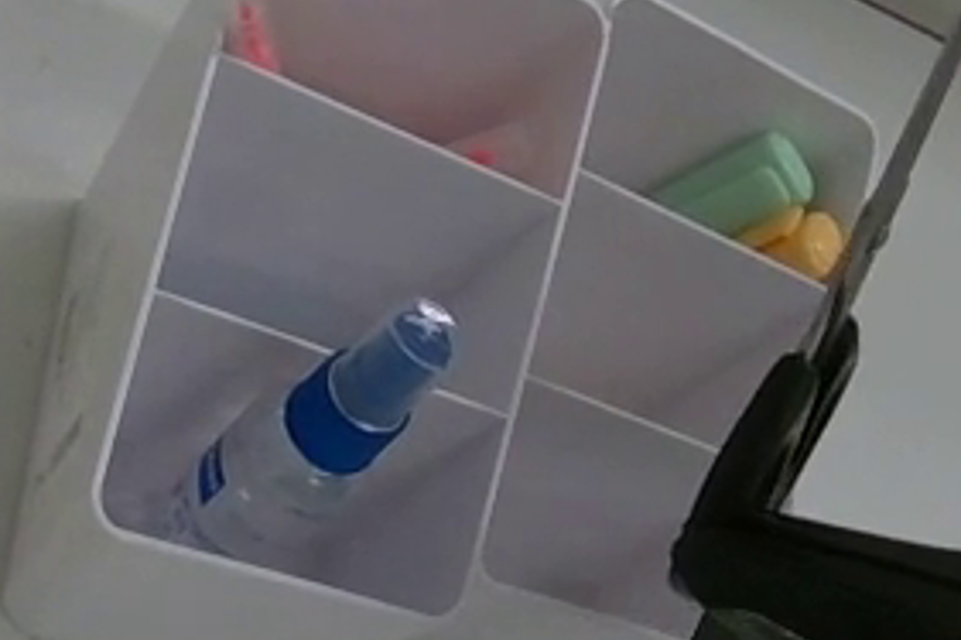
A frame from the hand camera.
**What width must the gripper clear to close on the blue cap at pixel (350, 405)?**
roughly 1.9 centimeters

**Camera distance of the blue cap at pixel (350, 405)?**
roughly 26.9 centimeters

